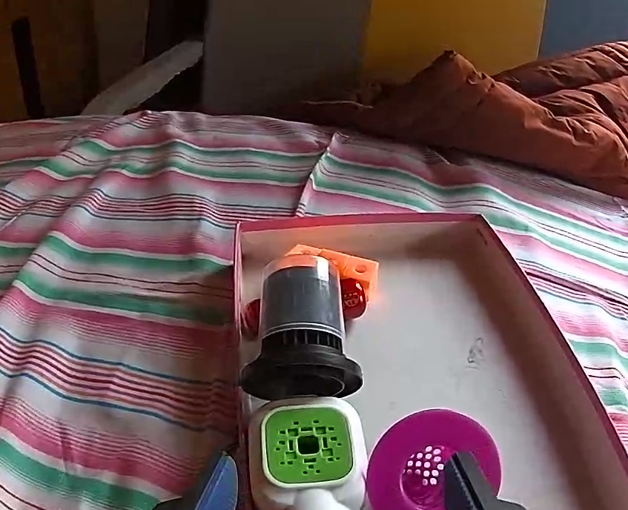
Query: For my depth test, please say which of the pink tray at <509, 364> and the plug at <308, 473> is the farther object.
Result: The pink tray
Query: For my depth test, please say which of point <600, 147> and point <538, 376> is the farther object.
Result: Point <600, 147>
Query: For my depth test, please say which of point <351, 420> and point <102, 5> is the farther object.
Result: Point <102, 5>
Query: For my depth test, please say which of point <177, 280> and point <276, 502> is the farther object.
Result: Point <177, 280>
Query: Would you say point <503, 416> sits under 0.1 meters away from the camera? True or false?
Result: False
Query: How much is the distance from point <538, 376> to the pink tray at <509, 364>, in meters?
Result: 0.020 meters
